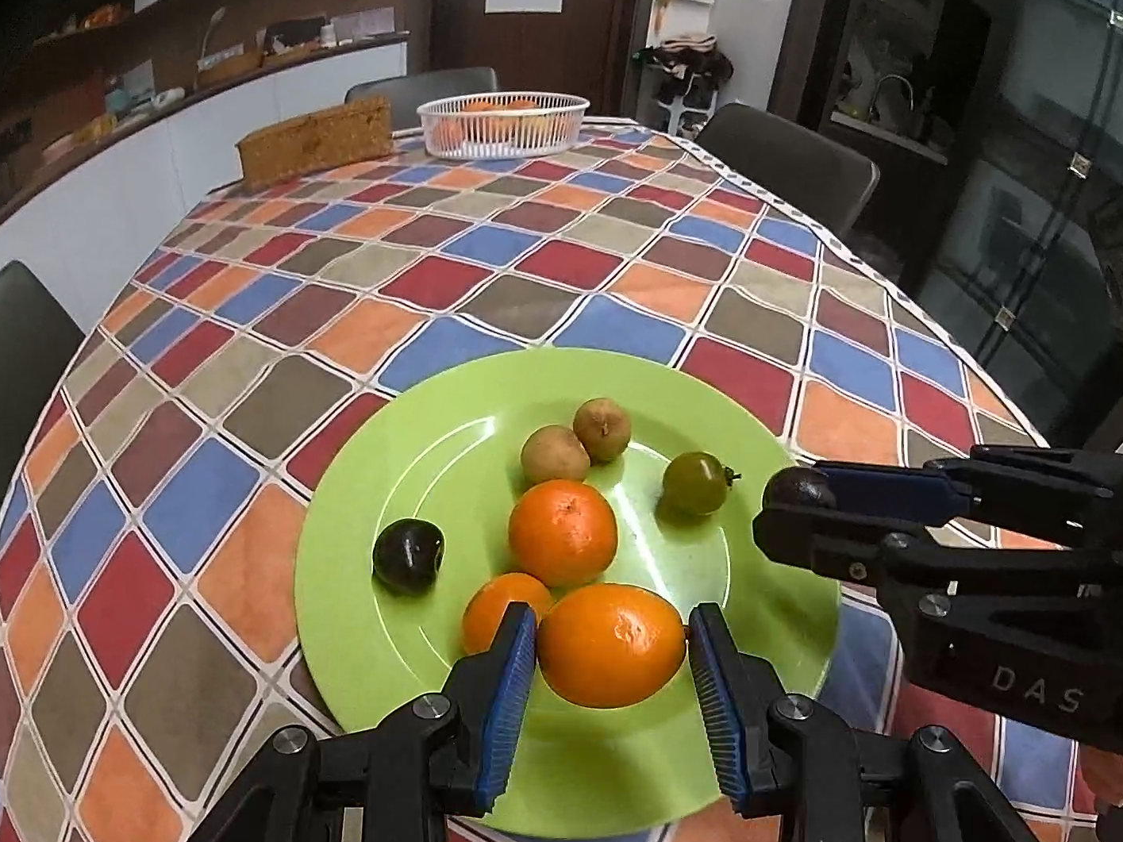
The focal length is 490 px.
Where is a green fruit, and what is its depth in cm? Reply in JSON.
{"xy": [695, 482], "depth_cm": 19.8}
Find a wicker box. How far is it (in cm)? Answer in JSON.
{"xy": [317, 140], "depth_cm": 48.8}
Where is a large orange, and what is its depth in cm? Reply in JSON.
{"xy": [610, 645], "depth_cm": 10.7}
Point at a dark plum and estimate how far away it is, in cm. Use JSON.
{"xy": [408, 556], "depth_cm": 16.2}
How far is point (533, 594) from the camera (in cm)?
15.6
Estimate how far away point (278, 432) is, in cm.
22.1
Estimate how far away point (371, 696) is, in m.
0.138
